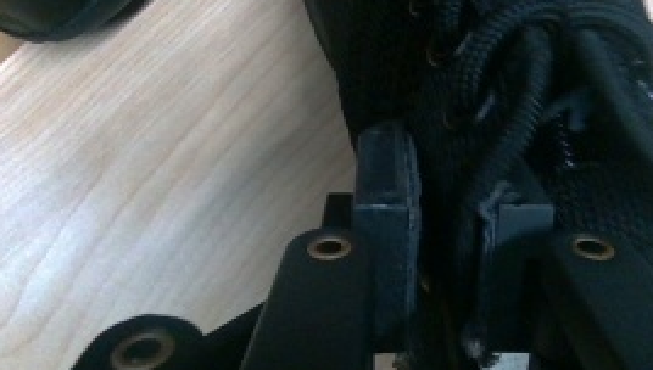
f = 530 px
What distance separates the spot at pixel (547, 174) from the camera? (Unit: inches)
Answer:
3
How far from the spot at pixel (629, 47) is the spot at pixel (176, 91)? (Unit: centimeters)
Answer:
15
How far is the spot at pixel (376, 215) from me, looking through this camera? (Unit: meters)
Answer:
0.08
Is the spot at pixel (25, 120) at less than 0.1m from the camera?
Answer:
Nope.
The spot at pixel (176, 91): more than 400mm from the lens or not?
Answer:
Nope.
